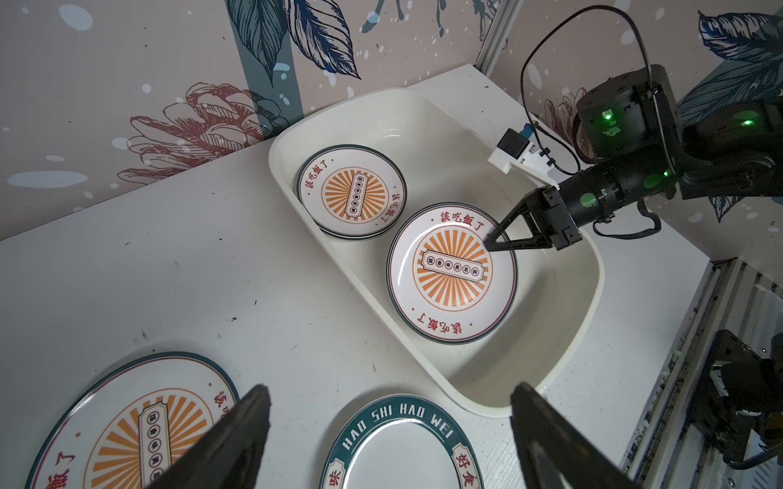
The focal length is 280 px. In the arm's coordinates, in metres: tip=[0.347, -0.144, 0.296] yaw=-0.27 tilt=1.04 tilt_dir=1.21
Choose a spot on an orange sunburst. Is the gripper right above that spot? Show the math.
Orange sunburst: pixel (335, 194)
Spot straight below the gripper: (351, 419)
Offset right in the picture ≈ -0.045 m
Offset up in the picture ≈ 0.298 m
Picture right, in the arm's axes = (cos(yaw), sin(yaw)) = (cos(-0.27), sin(-0.27)) = (0.964, -0.267)
Picture up, in the arm's axes = (-sin(yaw), cos(yaw)) = (0.267, 0.964)
Move = offset right · picture right + offset up · picture up = -0.045 · (0.964, -0.267) + 0.298 · (0.267, 0.964) = (0.036, 0.299) m
New position = tip + move = (0.347, -0.144) + (0.036, 0.299) = (0.383, 0.155) m
Length of the move = √(0.036² + 0.299²) = 0.301 m
Lined up (within 0.02 m)? 0.301 ≥ 0.02, so no
